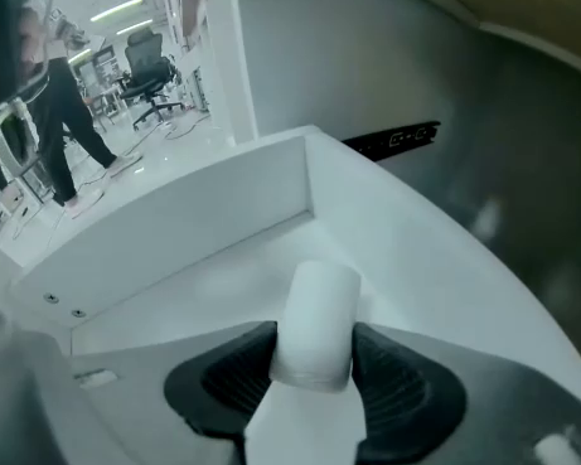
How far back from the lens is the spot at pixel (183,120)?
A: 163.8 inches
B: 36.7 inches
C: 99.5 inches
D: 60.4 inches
D
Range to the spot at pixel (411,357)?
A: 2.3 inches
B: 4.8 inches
A
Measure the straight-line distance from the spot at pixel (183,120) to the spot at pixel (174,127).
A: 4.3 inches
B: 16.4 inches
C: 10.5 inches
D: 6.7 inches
D
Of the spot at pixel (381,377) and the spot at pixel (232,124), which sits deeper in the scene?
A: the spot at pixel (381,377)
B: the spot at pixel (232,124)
B
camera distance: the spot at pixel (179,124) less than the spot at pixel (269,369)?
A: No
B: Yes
A
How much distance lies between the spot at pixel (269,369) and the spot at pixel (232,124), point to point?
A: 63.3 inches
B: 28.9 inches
B
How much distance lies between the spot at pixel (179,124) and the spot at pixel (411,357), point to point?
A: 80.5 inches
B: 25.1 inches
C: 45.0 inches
A
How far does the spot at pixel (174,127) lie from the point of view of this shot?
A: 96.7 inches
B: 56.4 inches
B
